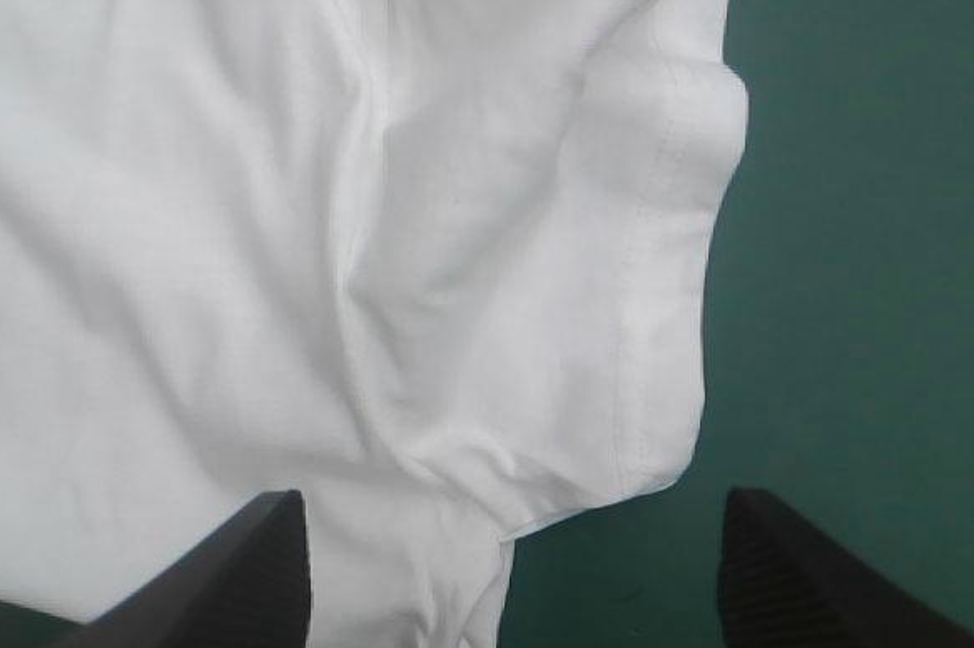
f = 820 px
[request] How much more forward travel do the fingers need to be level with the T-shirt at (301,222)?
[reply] approx. 12 cm
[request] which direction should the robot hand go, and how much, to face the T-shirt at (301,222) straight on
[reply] 6 cm left, 2 cm up
